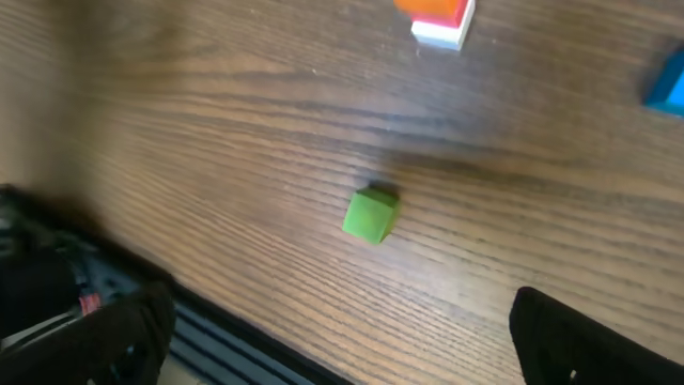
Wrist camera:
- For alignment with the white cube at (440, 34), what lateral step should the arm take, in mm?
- It comes to 51 mm to the right.
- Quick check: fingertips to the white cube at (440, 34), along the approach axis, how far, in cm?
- 13.4 cm ahead.
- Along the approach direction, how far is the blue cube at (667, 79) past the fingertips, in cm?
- Something like 9.8 cm.
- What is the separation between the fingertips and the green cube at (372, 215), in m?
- 0.115 m from the fingertips.
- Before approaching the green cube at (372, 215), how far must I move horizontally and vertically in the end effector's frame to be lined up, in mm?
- Go 17 mm to the right and 37 mm down.
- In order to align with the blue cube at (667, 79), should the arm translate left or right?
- For the blue cube at (667, 79), it's right.
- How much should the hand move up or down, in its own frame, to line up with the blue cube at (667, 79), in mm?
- For the arm to point straight at the blue cube at (667, 79), its up/down shift in the gripper frame is 45 mm up.
